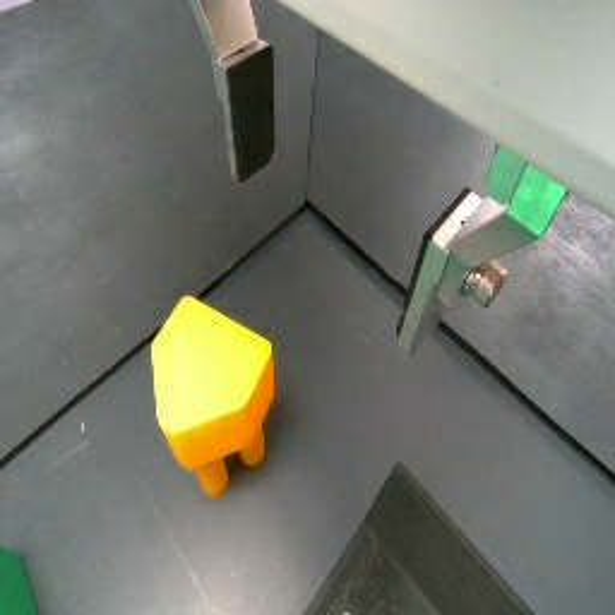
Compute the norm of the vector from the point at (183, 378) to the point at (231, 553). Report lengths in inches. Round it. Digits only.
4
As seen in the photo, which lies farther from the camera: the point at (231, 553) or the point at (515, 428)?
point at (515, 428)
What's nearer the camera in this picture, the point at (181, 361) or the point at (577, 308)?
point at (181, 361)
how about the point at (532, 527), is it farther than 20 inches from the camera
no
In terms of depth, which comes first from the camera: the point at (183, 378) or the point at (104, 104)?
point at (183, 378)
Based on this photo, what's the distance between the point at (515, 428) and the point at (104, 104)? Report lengths in inches. Round it. Digits only.
15
